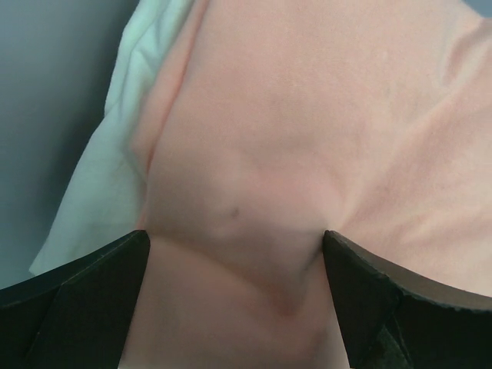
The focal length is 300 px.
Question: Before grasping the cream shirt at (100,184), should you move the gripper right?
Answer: nope

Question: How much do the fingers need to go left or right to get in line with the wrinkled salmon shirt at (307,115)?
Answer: Looks like 1.4 in right.

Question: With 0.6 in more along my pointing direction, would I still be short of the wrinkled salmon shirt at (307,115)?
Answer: yep

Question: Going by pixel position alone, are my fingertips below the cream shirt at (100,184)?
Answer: Yep.

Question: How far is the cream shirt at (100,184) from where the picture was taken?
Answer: Looks like 5.0 in.

